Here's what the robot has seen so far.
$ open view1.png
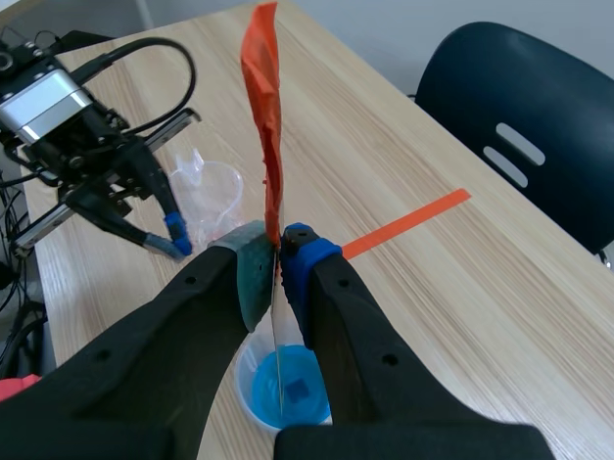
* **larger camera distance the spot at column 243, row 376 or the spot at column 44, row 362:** The spot at column 44, row 362.
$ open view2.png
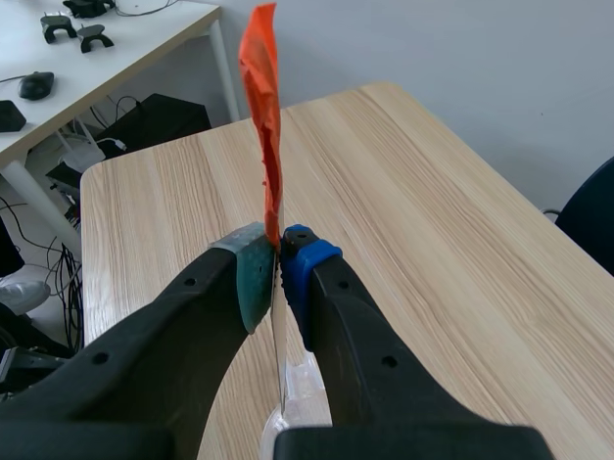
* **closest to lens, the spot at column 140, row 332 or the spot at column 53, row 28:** The spot at column 140, row 332.
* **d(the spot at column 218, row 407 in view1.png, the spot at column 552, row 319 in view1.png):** 38 centimetres.
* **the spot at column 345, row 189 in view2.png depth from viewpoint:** 58 centimetres.
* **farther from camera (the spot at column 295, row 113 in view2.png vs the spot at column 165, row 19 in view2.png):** The spot at column 165, row 19 in view2.png.
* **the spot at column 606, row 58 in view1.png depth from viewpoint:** 88 centimetres.
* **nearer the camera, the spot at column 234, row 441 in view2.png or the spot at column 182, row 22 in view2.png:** The spot at column 234, row 441 in view2.png.
